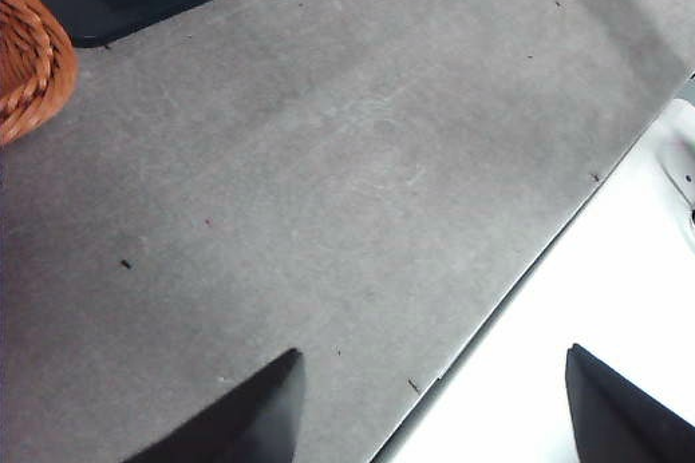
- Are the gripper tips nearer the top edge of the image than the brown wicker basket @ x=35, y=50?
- No.
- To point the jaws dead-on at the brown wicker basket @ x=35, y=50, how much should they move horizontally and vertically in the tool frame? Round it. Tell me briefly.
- You'd move 7 in left and 2 in up.
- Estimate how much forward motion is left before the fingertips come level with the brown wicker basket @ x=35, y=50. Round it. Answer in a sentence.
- Moving straight along its axis, the tool tip reaches the level of the brown wicker basket after 6 in.
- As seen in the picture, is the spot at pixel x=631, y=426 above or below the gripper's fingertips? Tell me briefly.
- In the picture, the spot at pixel x=631, y=426 is below the gripper's fingertips.
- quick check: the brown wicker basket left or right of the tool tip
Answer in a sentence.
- Relative to the gripper, the brown wicker basket is on the left.
